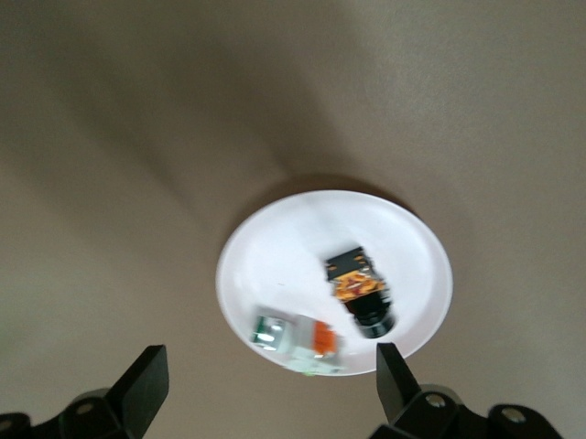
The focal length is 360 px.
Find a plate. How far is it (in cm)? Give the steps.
Pixel: (271, 265)
Endpoints: (218, 260), (449, 303)
Apparent size = sqrt((449 - 218)**2 + (303 - 260)**2) = 235 px
Physical size ~ 18.6 cm
Distance = focal length * physical size / apparent size = 360 * 18.6 / 235 = 28.5 cm
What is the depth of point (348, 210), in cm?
26.3
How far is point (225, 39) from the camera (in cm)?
22.4
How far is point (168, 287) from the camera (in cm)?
32.0
